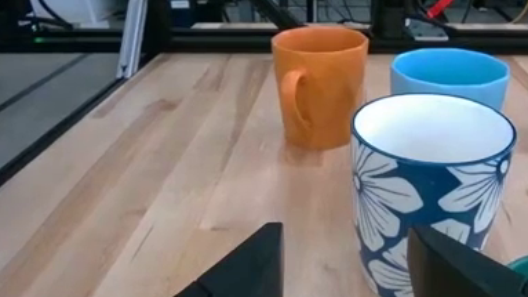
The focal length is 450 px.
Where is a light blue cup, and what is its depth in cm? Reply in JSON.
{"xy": [444, 71], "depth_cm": 38.1}
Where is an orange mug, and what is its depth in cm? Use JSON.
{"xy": [324, 79], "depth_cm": 38.3}
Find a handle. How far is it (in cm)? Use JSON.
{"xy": [294, 76], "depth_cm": 36.7}
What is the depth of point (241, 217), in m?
0.343
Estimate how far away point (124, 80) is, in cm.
59.8
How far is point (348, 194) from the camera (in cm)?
36.6
